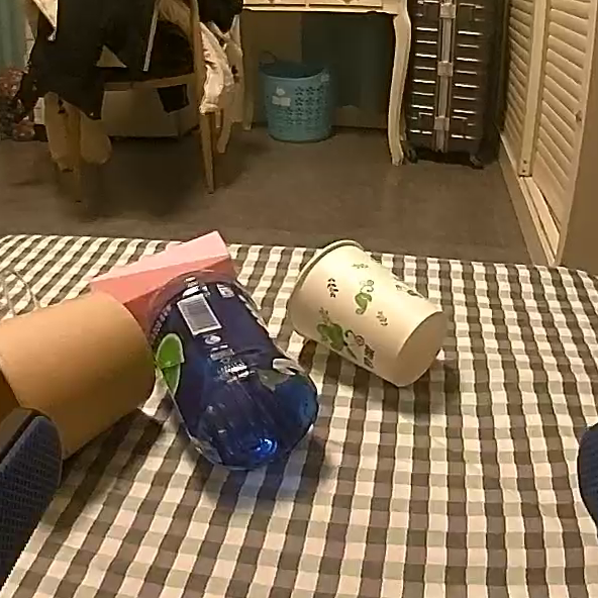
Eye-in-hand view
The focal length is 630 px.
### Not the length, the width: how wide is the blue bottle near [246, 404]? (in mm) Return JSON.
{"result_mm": 58}

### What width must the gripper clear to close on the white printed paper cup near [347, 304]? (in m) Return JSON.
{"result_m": 0.06}

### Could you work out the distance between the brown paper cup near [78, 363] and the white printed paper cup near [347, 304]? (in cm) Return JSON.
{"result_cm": 16}

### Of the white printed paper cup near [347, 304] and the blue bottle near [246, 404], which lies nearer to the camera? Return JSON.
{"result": "blue bottle"}

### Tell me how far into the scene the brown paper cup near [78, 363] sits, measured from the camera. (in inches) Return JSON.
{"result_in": 11}

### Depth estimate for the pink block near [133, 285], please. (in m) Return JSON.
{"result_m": 0.38}

